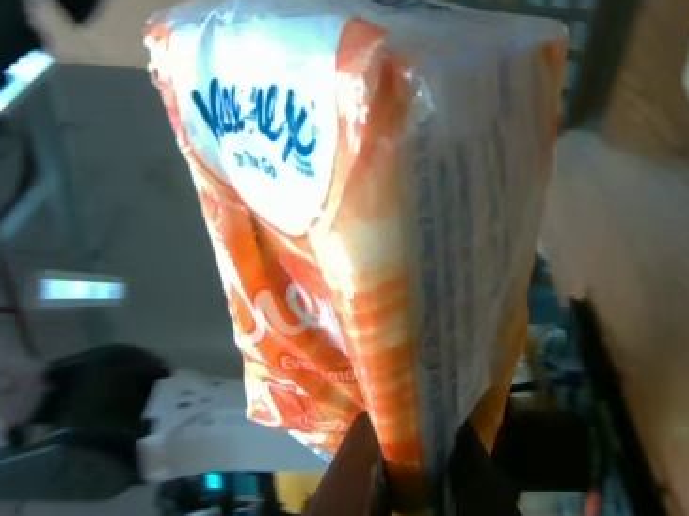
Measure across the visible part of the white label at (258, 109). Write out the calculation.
Actual size: about 2.3 cm
Edges: (254, 210), (263, 20)
Apparent size = sqrt((263 - 254)^2 + (210 - 20)^2) = 190 px
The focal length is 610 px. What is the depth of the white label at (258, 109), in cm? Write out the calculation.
Depth = focal length * actual size / apparent size = 610 * 2.3 / 190 = 7.4 cm
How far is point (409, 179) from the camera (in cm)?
6.2
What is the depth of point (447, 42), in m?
0.063
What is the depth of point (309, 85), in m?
0.063
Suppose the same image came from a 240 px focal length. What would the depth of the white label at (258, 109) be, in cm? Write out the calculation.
Depth = focal length * actual size / apparent size = 240 * 2.3 / 190 = 2.9 cm
